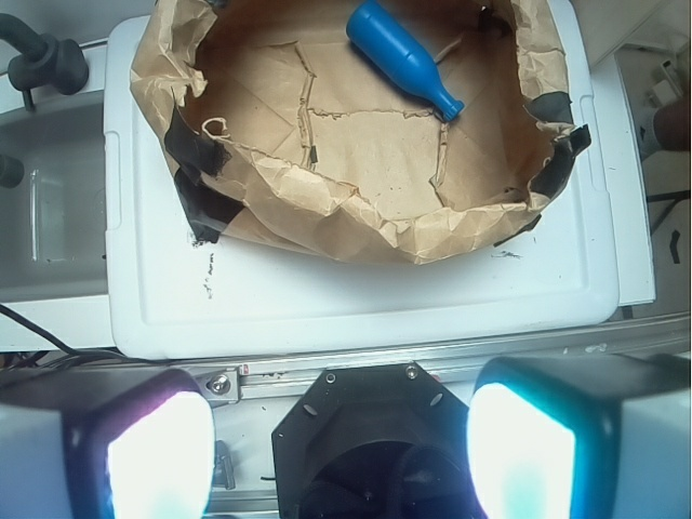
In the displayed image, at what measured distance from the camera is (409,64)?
259 mm

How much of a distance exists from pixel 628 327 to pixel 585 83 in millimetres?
213

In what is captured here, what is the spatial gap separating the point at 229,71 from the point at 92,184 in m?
0.15

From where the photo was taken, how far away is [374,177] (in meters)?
0.28

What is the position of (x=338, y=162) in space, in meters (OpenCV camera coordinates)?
(0.008, -0.081, 0.282)

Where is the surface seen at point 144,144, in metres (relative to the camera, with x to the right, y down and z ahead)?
(-0.152, -0.099, 0.287)

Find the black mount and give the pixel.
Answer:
[372,431]

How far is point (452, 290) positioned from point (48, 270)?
345mm

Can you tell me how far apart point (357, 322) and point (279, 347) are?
64 mm

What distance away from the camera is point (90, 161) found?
29.9 cm

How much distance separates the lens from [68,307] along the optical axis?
11.59 inches

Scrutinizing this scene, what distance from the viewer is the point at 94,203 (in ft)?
0.98

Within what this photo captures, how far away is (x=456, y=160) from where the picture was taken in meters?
0.28

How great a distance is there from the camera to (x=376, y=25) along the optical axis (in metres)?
0.26

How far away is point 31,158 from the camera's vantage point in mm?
301
